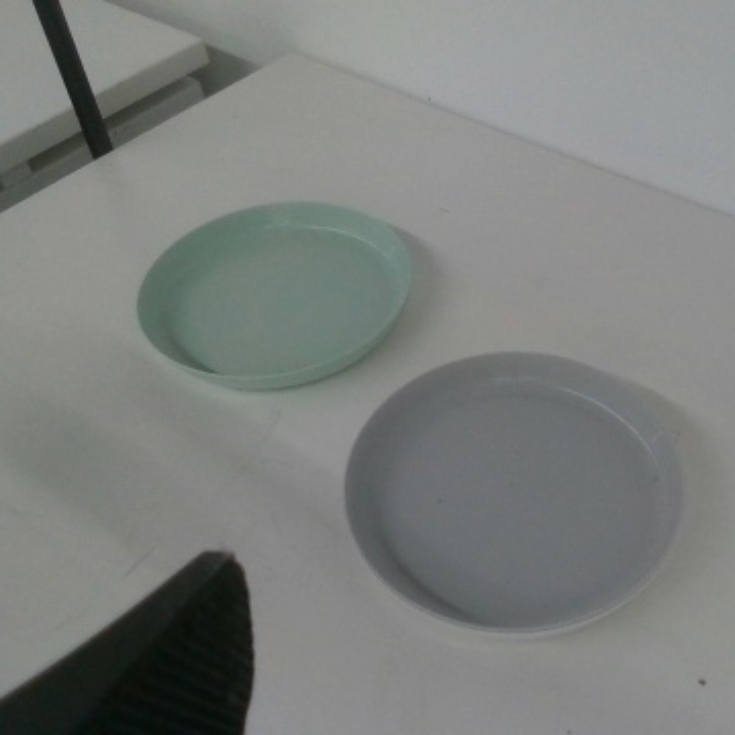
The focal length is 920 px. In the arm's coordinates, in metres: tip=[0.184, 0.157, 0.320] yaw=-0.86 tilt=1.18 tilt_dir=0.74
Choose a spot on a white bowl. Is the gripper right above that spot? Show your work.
White bowl: pixel (513, 625)
Spot straight below the gripper: below the image
Error right in the image: about -0.006 m
Error up in the image: about 0.187 m
Image right, in the arm's axes = (cos(yaw), sin(yaw)) = (cos(-0.86), sin(-0.86)) = (0.652, -0.758)
Image up, in the arm's axes = (-sin(yaw), cos(yaw)) = (0.758, 0.652)
Move = error right * image right + error up * image up = -0.006 * (0.652, -0.758) + 0.187 * (0.758, 0.652) = (0.138, 0.126) m
New position = tip + move = (0.184, 0.157) + (0.138, 0.126) = (0.322, 0.283) m
Distance to move = sqrt(0.138^2 + 0.126^2) = 0.187 m
Lined up (within 0.02 m)? 0.187 >= 0.02, so no
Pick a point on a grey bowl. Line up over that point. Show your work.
Grey bowl: pixel (513, 486)
Spot straight below the gripper: below the image
Error right in the image: about -0.004 m
Error up in the image: about 0.271 m
Image right, in the arm's axes = (cos(yaw), sin(yaw)) = (cos(-0.86), sin(-0.86)) = (0.652, -0.758)
Image up, in the arm's axes = (-sin(yaw), cos(yaw)) = (0.758, 0.652)
Move = error right * image right + error up * image up = -0.004 * (0.652, -0.758) + 0.271 * (0.758, 0.652) = (0.203, 0.180) m
New position = tip + move = (0.184, 0.157) + (0.203, 0.180) = (0.387, 0.337) m
Distance to move = sqrt(0.203^2 + 0.180^2) = 0.271 m
Lined up before the move (within 0.02 m)? 0.271 >= 0.02, so no
